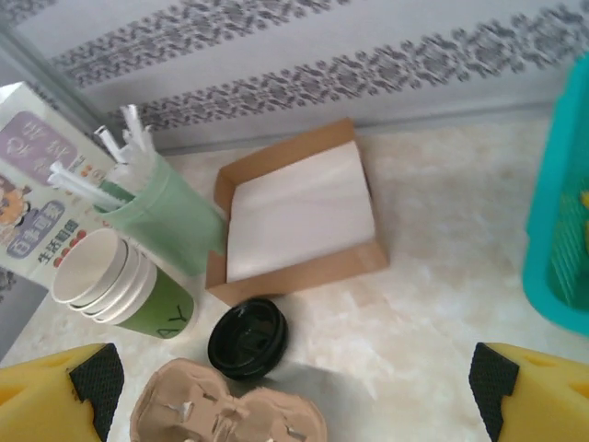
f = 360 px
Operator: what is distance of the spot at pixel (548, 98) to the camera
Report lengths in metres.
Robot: 0.441 m.
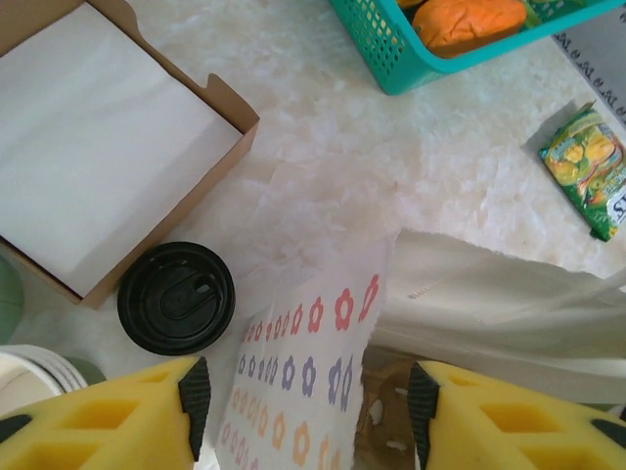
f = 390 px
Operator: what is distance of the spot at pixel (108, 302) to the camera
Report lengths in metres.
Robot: 0.319 m.
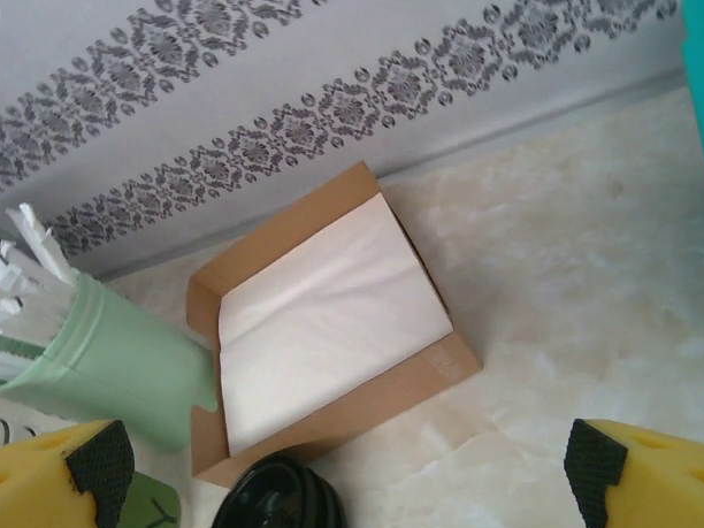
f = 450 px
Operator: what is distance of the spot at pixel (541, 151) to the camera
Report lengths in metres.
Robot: 0.390 m.
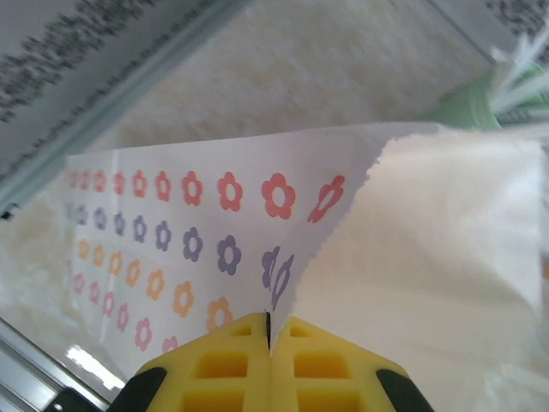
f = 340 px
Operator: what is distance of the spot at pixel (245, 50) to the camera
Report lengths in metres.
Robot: 0.453 m.
